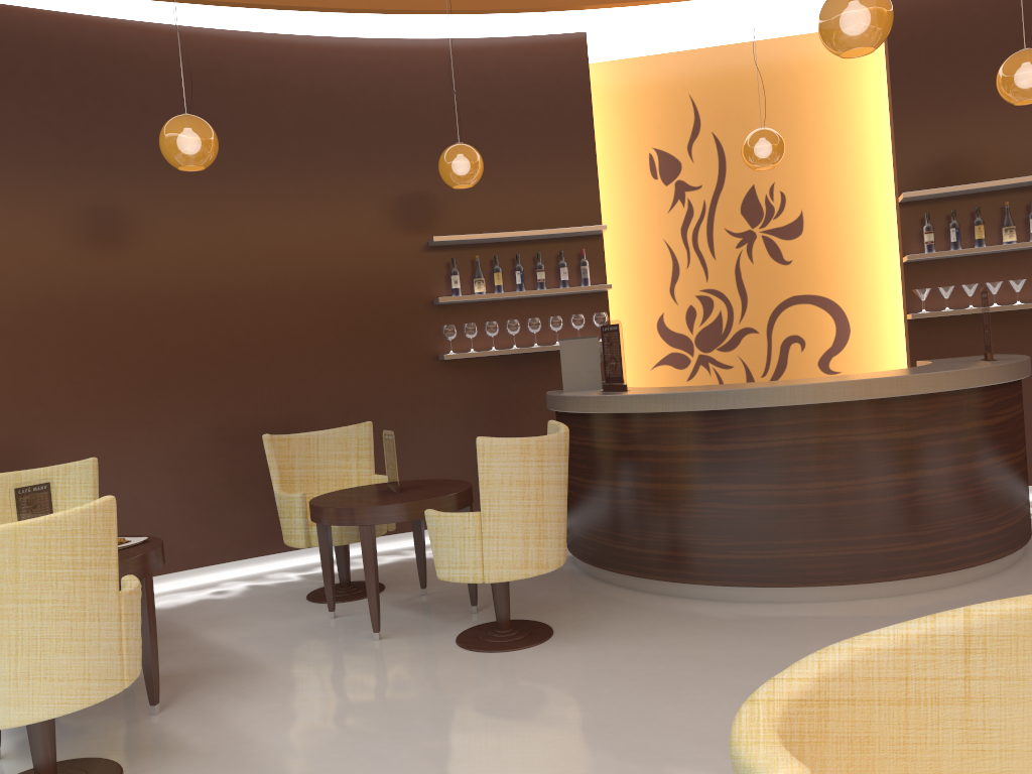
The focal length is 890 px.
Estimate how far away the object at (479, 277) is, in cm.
674.8
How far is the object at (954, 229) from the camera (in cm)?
640.4
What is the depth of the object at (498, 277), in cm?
676.9
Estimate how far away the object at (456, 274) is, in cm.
669.5
